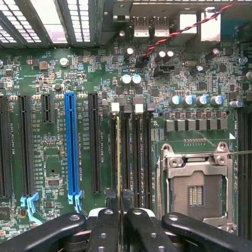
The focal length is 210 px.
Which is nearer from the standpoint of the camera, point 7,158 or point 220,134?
point 7,158

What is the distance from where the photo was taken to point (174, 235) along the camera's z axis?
9.6cm

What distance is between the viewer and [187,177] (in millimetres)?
201

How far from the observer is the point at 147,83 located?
0.644 ft

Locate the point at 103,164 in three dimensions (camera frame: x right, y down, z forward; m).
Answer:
(-0.021, 0.036, 0.192)

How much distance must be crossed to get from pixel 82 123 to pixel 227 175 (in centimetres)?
14.9

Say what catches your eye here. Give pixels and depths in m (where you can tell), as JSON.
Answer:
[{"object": "ram", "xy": [118, 157]}, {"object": "open processor socket", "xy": [195, 191], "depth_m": 0.204}]

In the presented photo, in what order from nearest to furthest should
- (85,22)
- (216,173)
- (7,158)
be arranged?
(85,22)
(7,158)
(216,173)

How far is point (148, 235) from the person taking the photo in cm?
8.5

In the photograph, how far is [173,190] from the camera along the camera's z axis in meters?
0.200

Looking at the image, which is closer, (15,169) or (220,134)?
(15,169)

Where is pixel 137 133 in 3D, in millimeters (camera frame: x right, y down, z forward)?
(11, 7, 193)

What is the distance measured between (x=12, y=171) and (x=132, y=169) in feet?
0.360

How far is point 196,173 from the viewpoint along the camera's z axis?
7.95 inches

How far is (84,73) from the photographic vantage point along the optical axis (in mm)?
187

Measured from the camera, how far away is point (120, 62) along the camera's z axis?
19.2 centimetres

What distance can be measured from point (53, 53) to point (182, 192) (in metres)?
0.177
